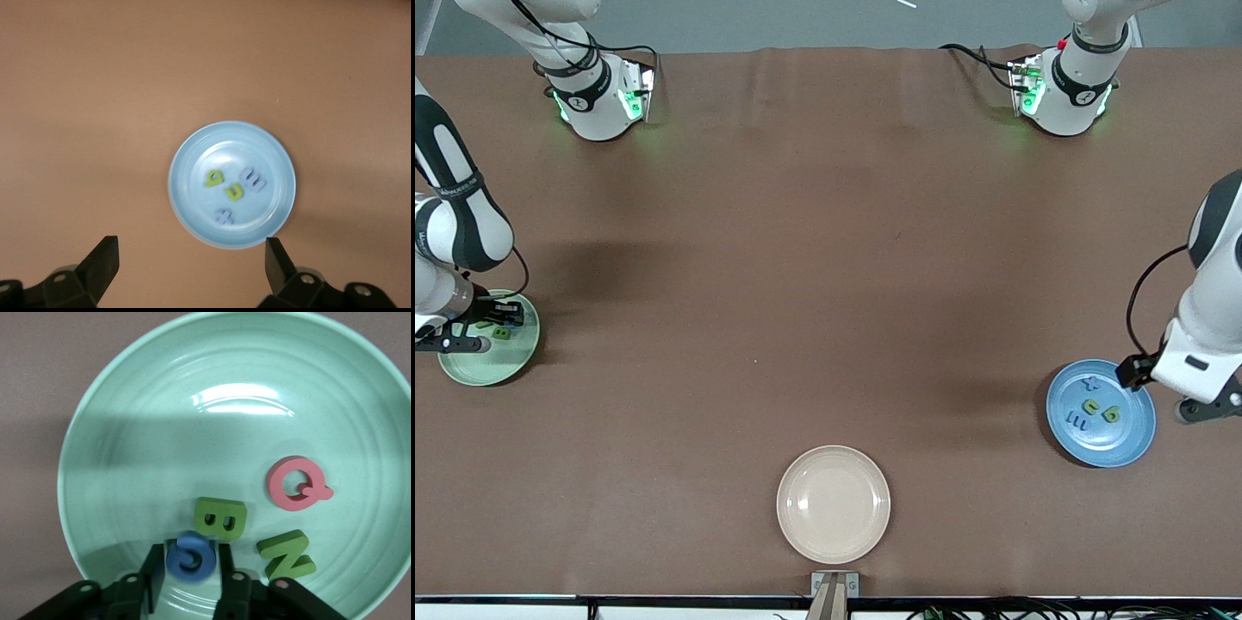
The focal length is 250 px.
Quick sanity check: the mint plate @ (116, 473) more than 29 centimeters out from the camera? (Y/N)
N

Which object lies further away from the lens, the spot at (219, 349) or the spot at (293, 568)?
The spot at (293, 568), it's more distant.

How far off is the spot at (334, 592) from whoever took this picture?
The depth is 15.6 centimeters.

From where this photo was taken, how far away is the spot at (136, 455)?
Approximately 14.4 centimeters.

